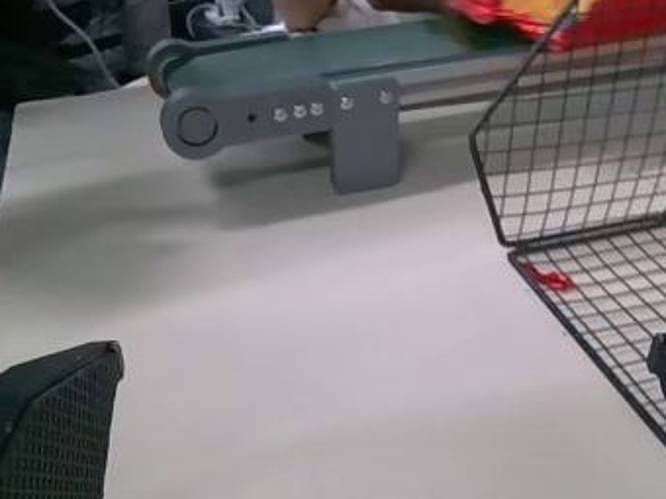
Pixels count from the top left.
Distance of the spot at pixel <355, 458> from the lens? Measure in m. approx. 0.306 meters
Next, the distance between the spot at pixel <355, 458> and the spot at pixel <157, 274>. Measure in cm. approx. 19.0 centimeters
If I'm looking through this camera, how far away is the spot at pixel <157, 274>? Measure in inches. approx. 17.5 inches
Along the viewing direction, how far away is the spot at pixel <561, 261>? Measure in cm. approx. 41.7 centimeters
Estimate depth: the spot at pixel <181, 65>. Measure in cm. approx. 55.2 centimeters
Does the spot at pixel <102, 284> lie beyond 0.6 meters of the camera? nope
